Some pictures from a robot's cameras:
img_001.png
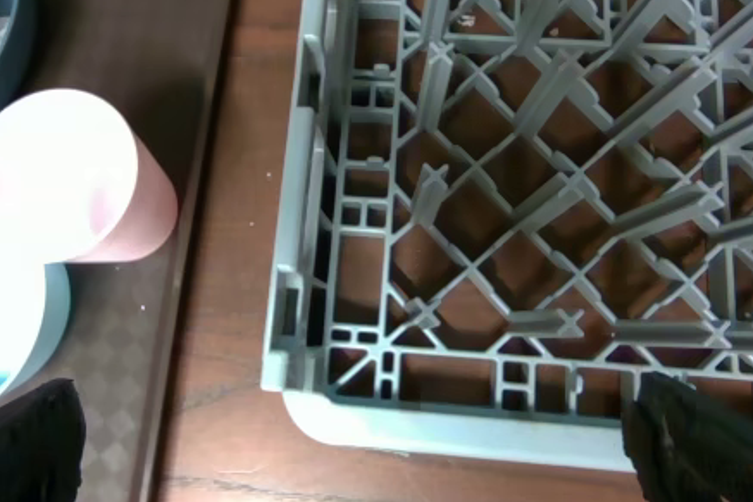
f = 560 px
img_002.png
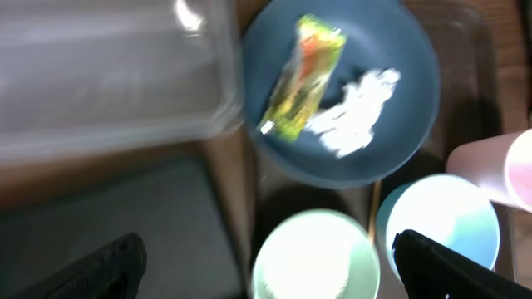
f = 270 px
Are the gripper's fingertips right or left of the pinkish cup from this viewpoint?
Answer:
Left
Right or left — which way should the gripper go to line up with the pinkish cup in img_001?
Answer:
Left
